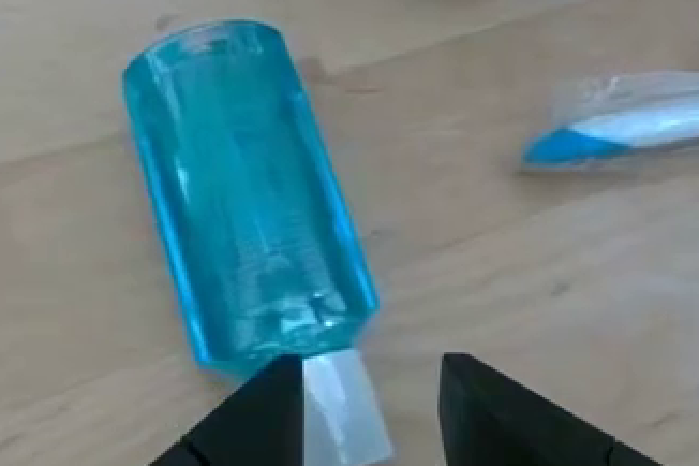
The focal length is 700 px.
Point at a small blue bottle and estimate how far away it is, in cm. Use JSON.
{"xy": [251, 196], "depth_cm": 13.1}
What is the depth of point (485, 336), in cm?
14.2
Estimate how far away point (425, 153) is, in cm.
15.4
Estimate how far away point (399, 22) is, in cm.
16.4
